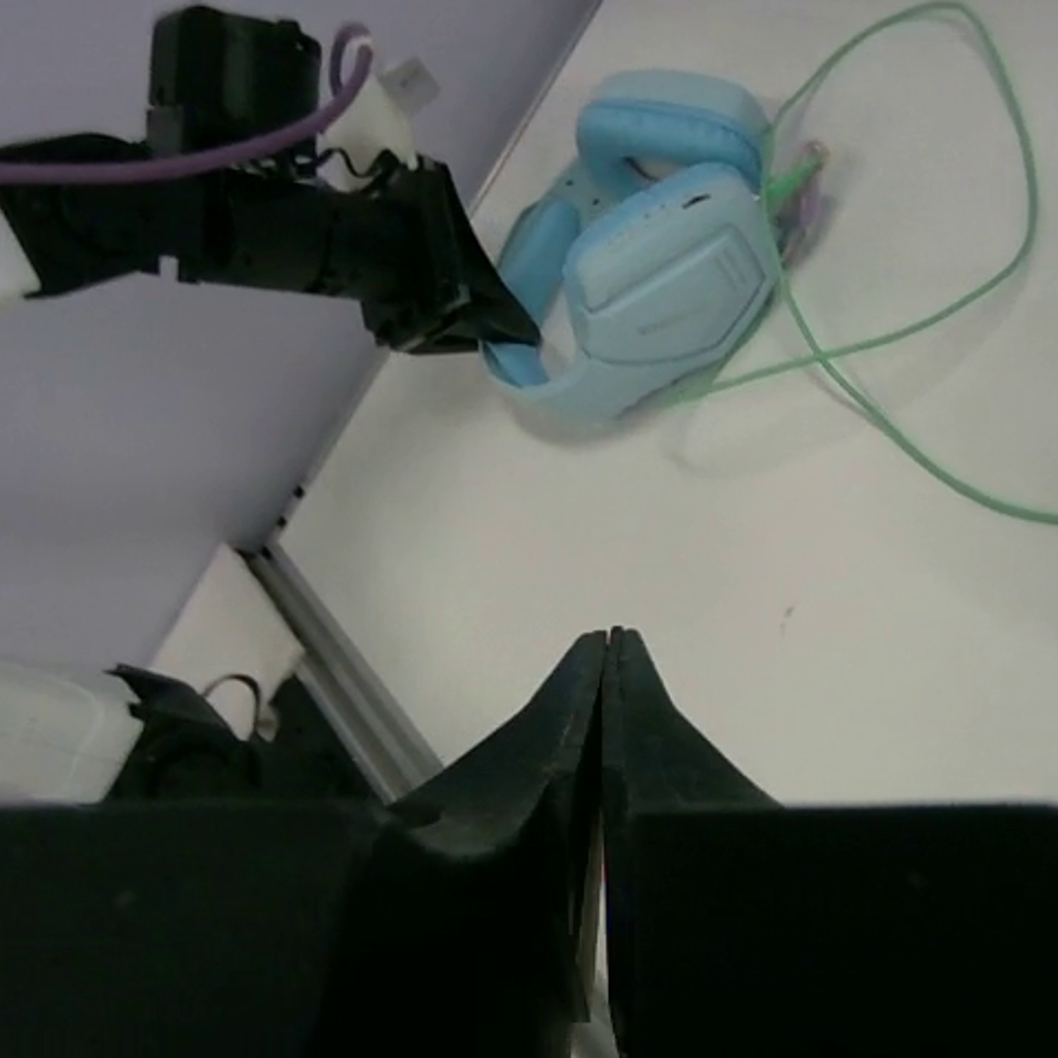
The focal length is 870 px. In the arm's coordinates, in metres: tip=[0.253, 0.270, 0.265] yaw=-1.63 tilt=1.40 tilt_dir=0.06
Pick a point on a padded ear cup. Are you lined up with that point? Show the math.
Padded ear cup: at (684, 120)
Spot straight below the gripper: (1004, 827)
Offset right in the image ≈ -0.062 m
Offset up in the image ≈ 0.333 m
Image right, in the arm's axes = (cos(yaw), sin(yaw)) = (cos(-1.63), sin(-1.63)) = (-0.059, -0.998)
Image up, in the arm's axes = (-sin(yaw), cos(yaw)) = (0.998, -0.059)
Move = offset right × image right + offset up × image up = -0.062 × (-0.059, -0.998) + 0.333 × (0.998, -0.059) = (0.336, 0.042) m
New position = tip + move = (0.253, 0.270) + (0.336, 0.042) = (0.589, 0.312) m
Length of the move = √(0.336² + 0.042²) = 0.339 m
Lined up (within 0.02 m)? 0.339 ≥ 0.02, so no
